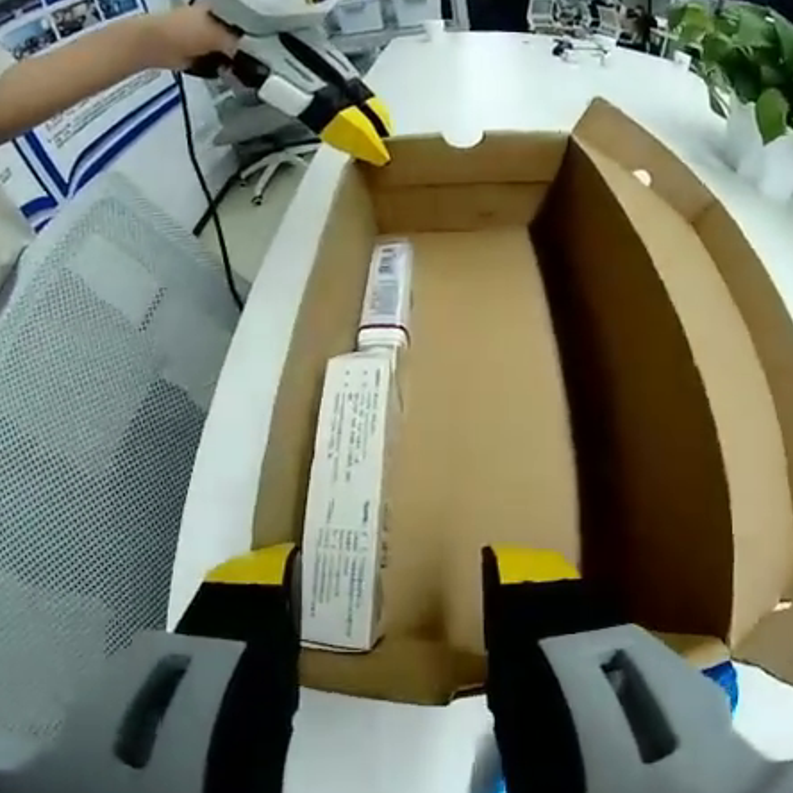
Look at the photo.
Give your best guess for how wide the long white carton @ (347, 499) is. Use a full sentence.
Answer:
Measured across, the long white carton @ (347, 499) comes to 2.9 cm.
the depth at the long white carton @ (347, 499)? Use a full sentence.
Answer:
From where the picture was taken, the long white carton @ (347, 499) is about 12.9 cm away.
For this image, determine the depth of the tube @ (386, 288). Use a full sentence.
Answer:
The camera depth at the tube @ (386, 288) is 22.3 cm.
